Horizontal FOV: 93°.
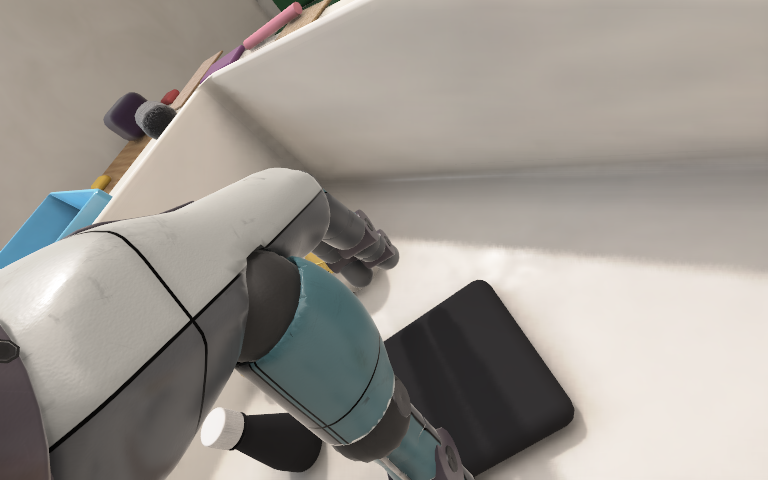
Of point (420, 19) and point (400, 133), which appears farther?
point (400, 133)

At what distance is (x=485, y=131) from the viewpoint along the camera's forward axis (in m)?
0.30

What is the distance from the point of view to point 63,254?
68mm

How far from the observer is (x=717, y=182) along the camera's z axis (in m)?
0.23

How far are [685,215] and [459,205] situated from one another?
0.542ft

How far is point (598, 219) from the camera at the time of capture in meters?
0.26

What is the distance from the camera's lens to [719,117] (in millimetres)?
213

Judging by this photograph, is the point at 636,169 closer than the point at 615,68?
No

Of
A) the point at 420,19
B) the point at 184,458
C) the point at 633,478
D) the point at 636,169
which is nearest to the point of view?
the point at 633,478

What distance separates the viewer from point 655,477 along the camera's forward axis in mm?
181

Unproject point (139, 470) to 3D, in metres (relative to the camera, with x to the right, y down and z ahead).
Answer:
(-0.042, 0.040, 0.064)

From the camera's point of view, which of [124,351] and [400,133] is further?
[400,133]

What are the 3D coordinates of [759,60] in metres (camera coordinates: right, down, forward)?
(0.185, -0.088, 0.181)

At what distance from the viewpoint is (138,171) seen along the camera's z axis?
0.35 m

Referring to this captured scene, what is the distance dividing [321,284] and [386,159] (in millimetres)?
307

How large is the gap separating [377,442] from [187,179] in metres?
0.36

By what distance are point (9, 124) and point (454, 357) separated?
2810 millimetres

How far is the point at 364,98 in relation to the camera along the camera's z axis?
320 mm

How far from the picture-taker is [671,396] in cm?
19.3

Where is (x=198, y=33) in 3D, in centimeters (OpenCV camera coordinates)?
(-135.3, -150.6, 267.5)

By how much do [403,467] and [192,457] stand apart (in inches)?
13.34

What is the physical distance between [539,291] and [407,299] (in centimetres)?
11.0

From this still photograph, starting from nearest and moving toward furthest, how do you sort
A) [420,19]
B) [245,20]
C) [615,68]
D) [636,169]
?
[615,68] → [420,19] → [636,169] → [245,20]
